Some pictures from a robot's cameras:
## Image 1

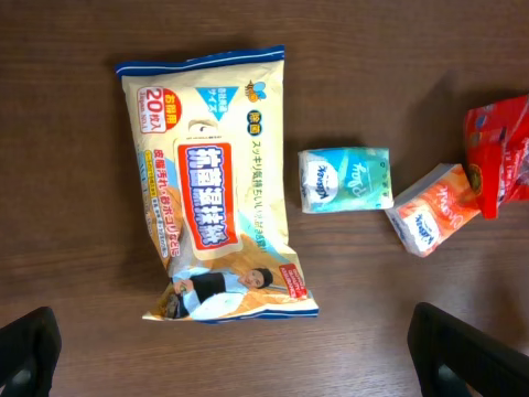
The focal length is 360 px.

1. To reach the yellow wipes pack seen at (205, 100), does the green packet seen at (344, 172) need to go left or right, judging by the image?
left
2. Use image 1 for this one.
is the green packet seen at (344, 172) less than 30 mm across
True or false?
false
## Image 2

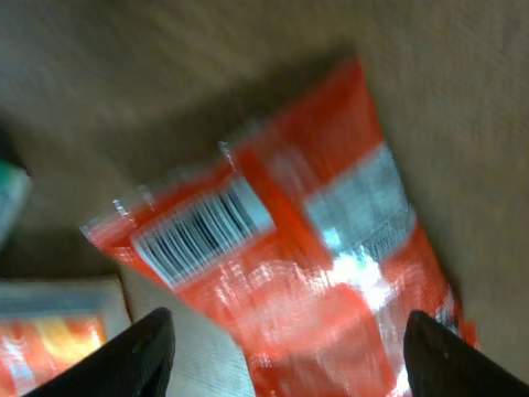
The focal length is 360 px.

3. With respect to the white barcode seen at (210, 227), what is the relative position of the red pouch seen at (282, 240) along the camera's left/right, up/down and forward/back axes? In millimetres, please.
24 mm to the right, 5 mm down, 4 mm forward
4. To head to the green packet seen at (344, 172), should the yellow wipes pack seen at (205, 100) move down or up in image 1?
down
